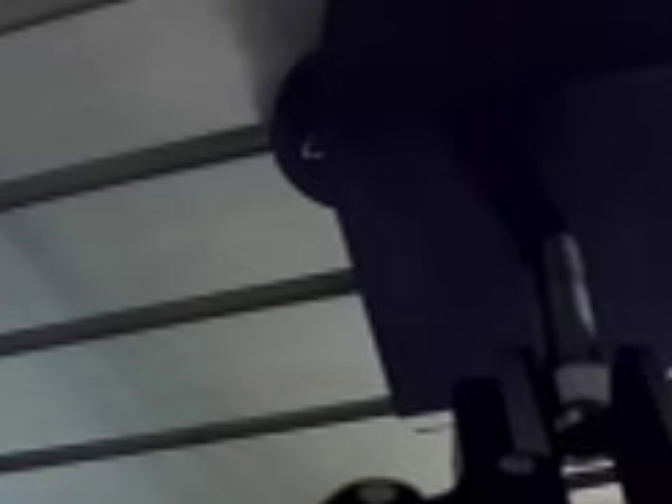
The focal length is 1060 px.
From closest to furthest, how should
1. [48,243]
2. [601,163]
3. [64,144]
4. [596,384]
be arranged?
[596,384]
[601,163]
[64,144]
[48,243]

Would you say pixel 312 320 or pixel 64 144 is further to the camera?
pixel 312 320

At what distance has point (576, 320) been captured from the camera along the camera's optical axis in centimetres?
18.3

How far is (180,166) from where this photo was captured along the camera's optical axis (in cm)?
27.9

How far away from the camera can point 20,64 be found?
257 millimetres

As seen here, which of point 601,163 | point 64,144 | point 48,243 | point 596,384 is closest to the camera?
point 596,384

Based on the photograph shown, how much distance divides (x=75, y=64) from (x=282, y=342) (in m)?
0.104

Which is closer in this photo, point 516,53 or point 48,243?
point 516,53

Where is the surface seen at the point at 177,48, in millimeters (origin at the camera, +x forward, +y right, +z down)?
(255, -39, -50)

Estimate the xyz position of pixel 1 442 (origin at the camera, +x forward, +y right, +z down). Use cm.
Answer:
(34.0, -11.3, 6.3)

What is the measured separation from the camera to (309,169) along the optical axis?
262 millimetres

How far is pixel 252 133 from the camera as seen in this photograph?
27.4 cm

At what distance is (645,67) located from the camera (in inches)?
7.11

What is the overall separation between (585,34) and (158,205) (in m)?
0.133

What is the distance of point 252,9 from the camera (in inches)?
9.77

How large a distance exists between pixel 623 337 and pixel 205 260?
12.6cm

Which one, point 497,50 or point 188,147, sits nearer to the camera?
point 497,50

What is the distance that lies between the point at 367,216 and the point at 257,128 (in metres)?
0.085

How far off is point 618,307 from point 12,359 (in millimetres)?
193

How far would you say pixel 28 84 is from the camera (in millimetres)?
261

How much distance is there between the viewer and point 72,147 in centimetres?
27.1

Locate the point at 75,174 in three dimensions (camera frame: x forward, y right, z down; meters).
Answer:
(0.282, -0.071, -0.021)

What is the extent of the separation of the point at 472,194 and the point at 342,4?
64 mm
